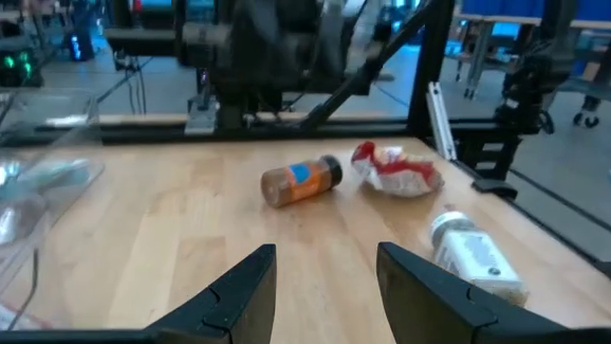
The depth of the bottle located at (295, 181) is 413 millimetres.
Taking its longest dimension, the bottle located at (295, 181) measures about 110 millimetres.
In reality, the bottle located at (295, 181) is 45 millimetres wide.
